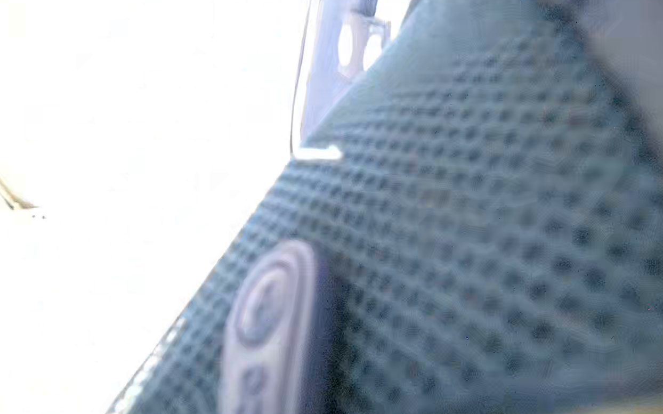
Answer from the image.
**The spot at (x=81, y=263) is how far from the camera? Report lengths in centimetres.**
68.1 cm

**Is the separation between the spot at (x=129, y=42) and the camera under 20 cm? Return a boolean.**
False

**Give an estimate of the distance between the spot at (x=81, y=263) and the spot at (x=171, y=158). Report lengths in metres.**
0.280 m

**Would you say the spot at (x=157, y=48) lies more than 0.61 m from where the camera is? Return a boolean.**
False

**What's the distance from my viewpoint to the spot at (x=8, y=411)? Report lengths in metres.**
0.558 m

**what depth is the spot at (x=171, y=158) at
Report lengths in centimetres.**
60.0 cm

